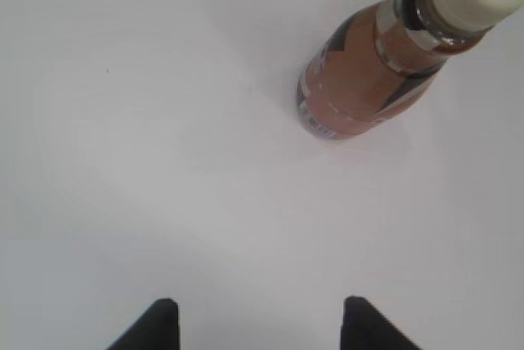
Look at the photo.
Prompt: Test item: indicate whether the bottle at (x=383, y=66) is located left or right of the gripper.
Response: Right.

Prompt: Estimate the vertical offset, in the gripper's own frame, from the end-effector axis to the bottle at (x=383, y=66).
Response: Up by 2.3 in.

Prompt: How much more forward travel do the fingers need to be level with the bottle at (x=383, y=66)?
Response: 4.5 in.

